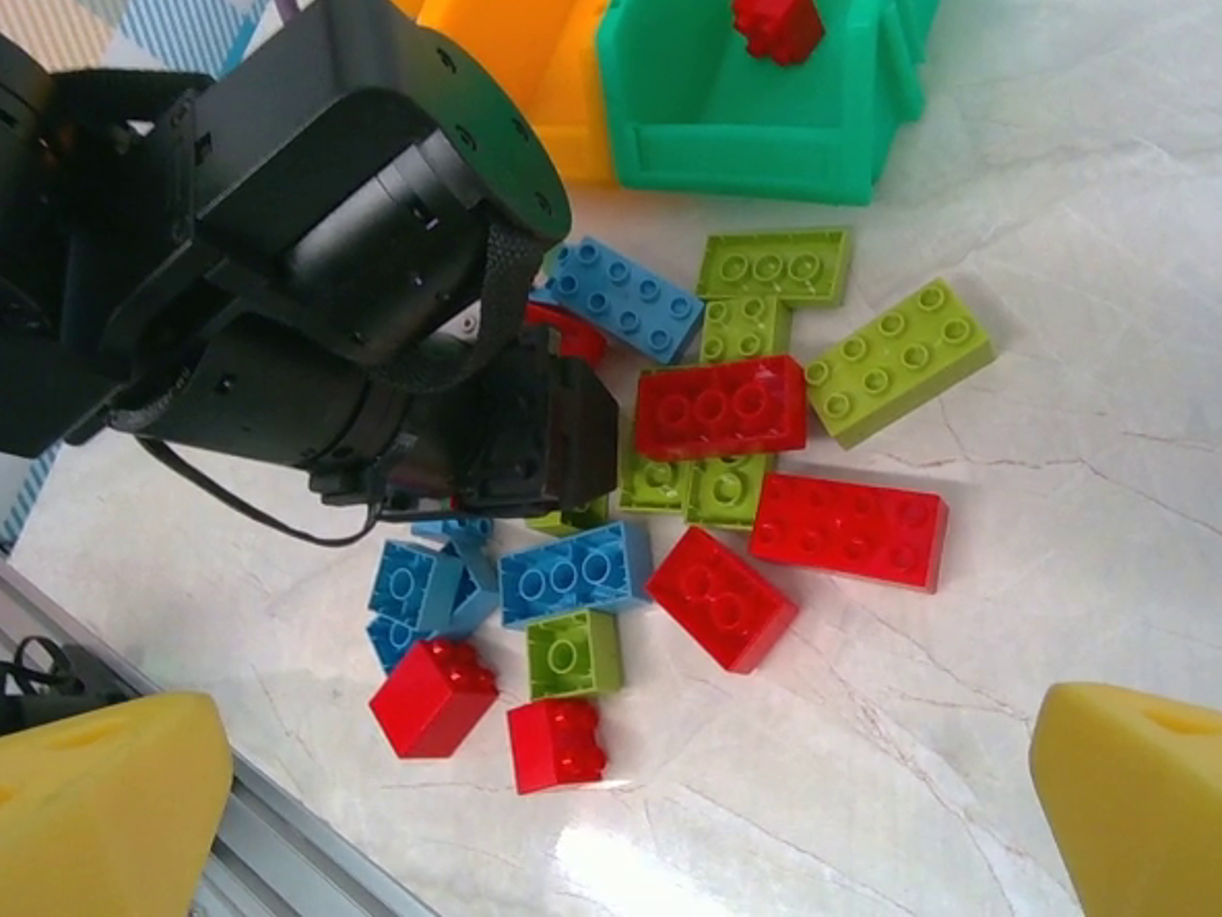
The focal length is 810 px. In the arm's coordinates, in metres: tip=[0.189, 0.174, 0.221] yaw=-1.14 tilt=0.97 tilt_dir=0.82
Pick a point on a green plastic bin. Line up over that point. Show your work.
Green plastic bin: at (789, 133)
Where the gripper would land: (945, 758)
Error right in the image ≈ -0.013 m
Error up in the image ≈ 0.227 m
Image right, in the arm's axes = (cos(yaw), sin(yaw)) = (cos(-1.14), sin(-1.14)) = (0.418, -0.909)
Image up, in the arm's axes = (-sin(yaw), cos(yaw)) = (0.909, 0.418)
Move = error right × image right + error up × image up = -0.013 × (0.418, -0.909) + 0.227 × (0.909, 0.418) = (0.201, 0.107) m
Target = tip + move = (0.189, 0.174) + (0.201, 0.107) = (0.390, 0.281) m
Length of the move = √(0.201² + 0.107²) = 0.228 m
Lined up before the move (within 0.02 m)? 0.228 ≥ 0.02, so no
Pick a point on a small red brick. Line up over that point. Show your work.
Small red brick: at (777, 13)
Where the gripper would land: (945, 758)
Error right in the image ≈ -0.014 m
Error up in the image ≈ 0.302 m
Image right, in the arm's axes = (cos(yaw), sin(yaw)) = (cos(-1.14), sin(-1.14)) = (0.418, -0.909)
Image up, in the arm's axes = (-sin(yaw), cos(yaw)) = (0.909, 0.418)
Move = error right × image right + error up × image up = -0.014 × (0.418, -0.909) + 0.302 × (0.909, 0.418) = (0.269, 0.139) m
Target = tip + move = (0.189, 0.174) + (0.269, 0.139) = (0.458, 0.313) m
Length of the move = √(0.269² + 0.139²) = 0.303 m
Lined up before the move (within 0.02 m)? 0.303 ≥ 0.02, so no
